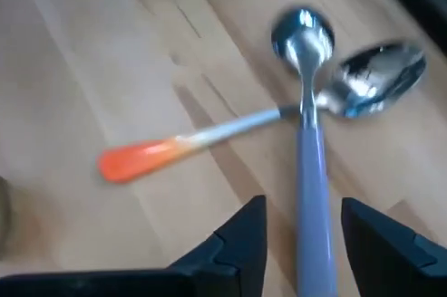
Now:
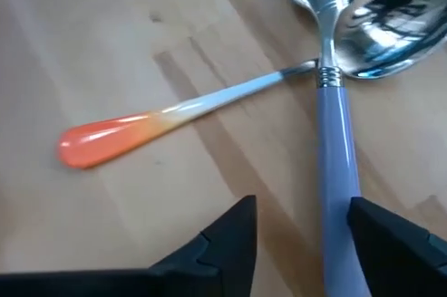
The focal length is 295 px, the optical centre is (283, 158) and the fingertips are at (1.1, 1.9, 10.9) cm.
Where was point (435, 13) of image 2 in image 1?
[400, 69]
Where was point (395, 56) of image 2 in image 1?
[371, 100]
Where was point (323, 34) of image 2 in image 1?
[304, 86]
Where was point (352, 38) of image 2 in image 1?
[335, 86]
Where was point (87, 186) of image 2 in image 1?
[123, 198]
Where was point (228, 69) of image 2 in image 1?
[236, 103]
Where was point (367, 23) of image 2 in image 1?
[347, 74]
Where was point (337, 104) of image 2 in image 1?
[314, 142]
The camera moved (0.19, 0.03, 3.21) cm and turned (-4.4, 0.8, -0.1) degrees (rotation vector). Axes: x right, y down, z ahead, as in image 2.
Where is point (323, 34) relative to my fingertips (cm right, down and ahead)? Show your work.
Same point in image 1: (304, 86)
Lens distortion: small
With the camera's turn undone = (304, 86) rotated by (4.4, -0.8, 0.1) degrees = (300, 62)
Disparity in y = 62 - 34 = 28 px
Pixels from centre = 62 - 158 = -96 px
Depth = (focal length · move down - pixels from centre · move ahead) / disparity = (295 · 0.03 - (-96) · 3.21) / 28 = (8.85 - (-308.16)) / 28 = 317.01 / 28 = 11.3 cm
Right of the camera = (x - centre x) · depth / focal length = (323 - 283) · 11.3 / 295 = 1.5 cm
Down from the camera = (y - centre y) · depth / focal length = (34 - 158) · 11.3 / 295 = -4.7 cm
Offset = (right, down, depth) - fingertips = (1.5, -4.7, 11.3) - (1.1, 1.9, 10.9) = (0.4, -6.6, 0.4) cm
Would the fingertips close on that exact spot? no
